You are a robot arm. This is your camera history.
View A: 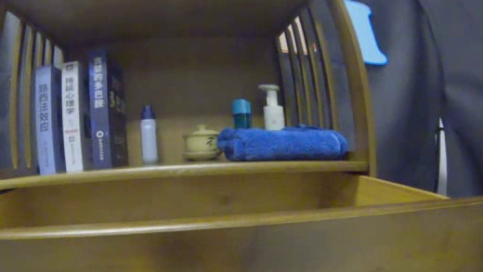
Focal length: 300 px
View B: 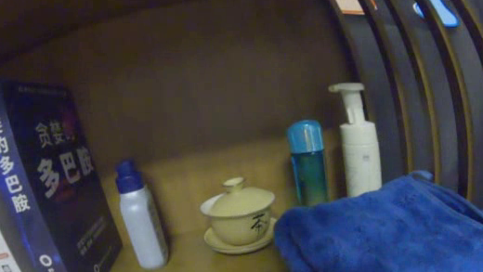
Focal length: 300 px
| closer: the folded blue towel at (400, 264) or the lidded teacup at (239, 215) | the folded blue towel |
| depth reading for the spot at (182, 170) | 38.9 centimeters |
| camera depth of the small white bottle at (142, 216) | 29.0 centimeters |
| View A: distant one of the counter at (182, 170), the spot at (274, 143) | the spot at (274, 143) |
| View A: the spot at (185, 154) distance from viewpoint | 60.7 centimeters |
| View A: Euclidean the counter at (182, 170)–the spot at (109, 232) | 22.9 centimeters |
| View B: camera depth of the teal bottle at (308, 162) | 31.6 centimeters |
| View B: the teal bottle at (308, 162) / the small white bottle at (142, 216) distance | 18.6 centimeters |
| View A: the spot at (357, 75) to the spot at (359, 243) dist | 33.0 centimeters |
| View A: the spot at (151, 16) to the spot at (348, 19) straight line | 39.5 centimeters |
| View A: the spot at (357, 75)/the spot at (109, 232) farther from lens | the spot at (357, 75) |
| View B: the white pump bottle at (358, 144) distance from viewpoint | 33.6 centimeters |
